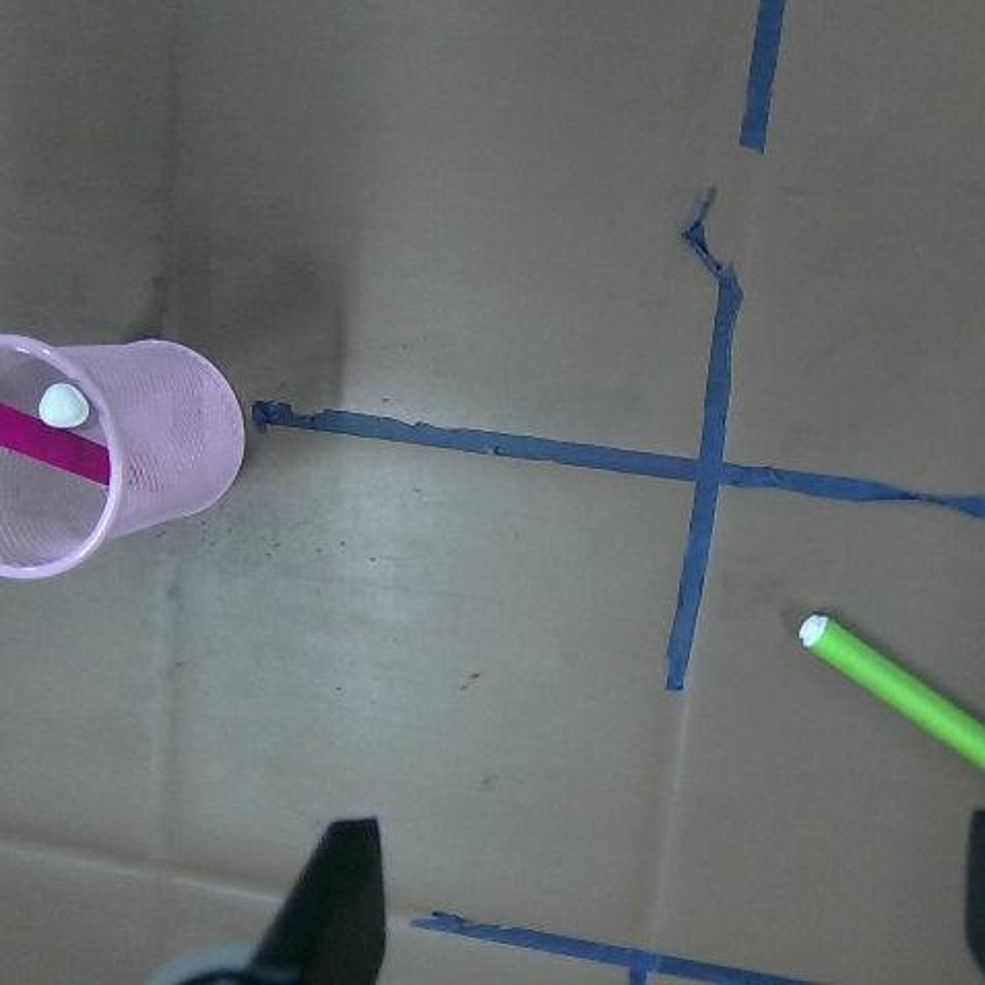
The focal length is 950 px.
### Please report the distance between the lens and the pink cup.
0.383 metres

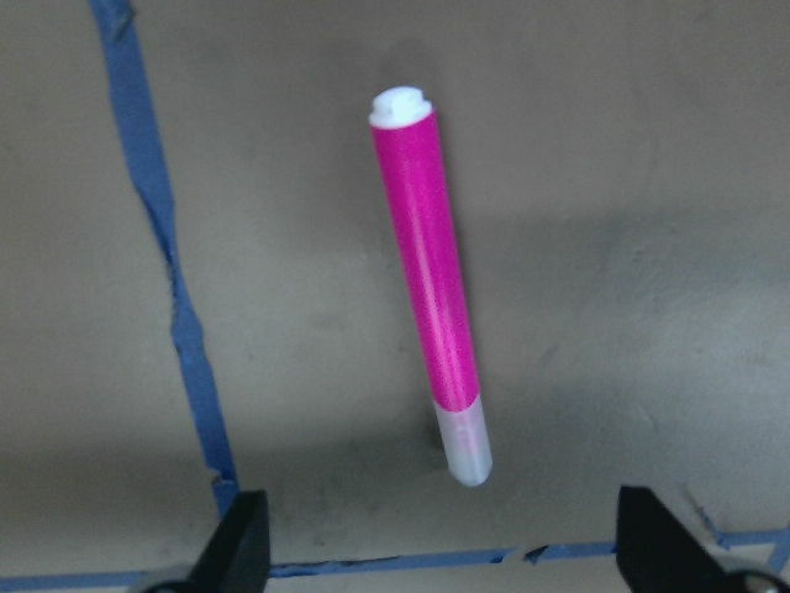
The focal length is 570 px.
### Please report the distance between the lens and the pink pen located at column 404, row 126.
0.134 metres

